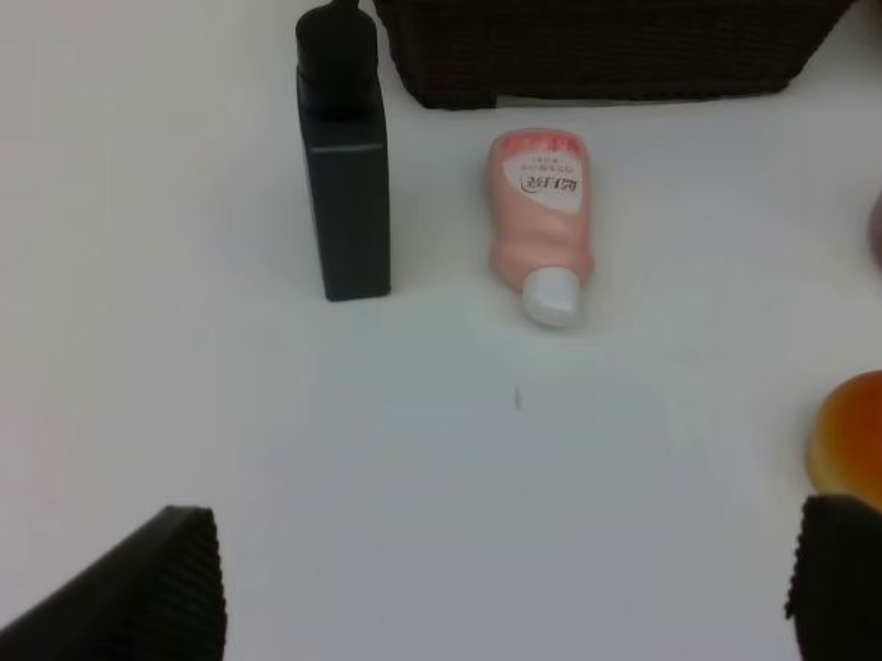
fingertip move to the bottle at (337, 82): 60 millimeters to the left, then 19 millimeters up, then 265 millimeters forward
